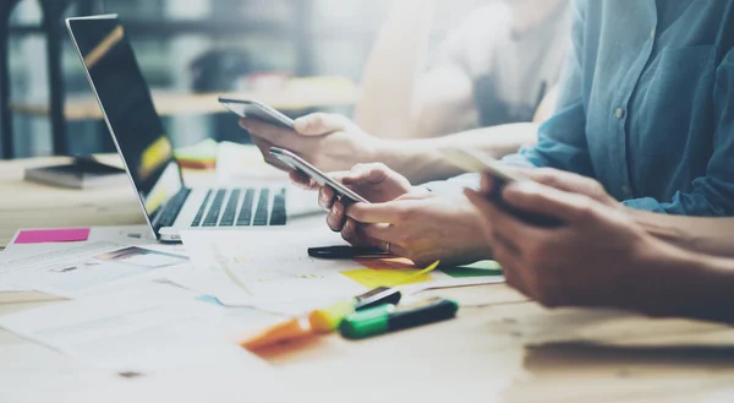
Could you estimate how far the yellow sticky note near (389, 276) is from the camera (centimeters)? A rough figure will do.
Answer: 111 centimeters
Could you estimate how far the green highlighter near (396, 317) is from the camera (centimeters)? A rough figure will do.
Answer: 97 centimeters
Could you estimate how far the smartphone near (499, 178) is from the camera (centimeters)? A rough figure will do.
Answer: 92 centimeters
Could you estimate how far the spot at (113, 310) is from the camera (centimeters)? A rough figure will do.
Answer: 102 centimeters
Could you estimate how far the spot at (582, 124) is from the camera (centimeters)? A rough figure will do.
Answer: 148 centimeters
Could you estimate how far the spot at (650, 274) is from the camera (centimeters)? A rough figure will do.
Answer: 91 centimeters
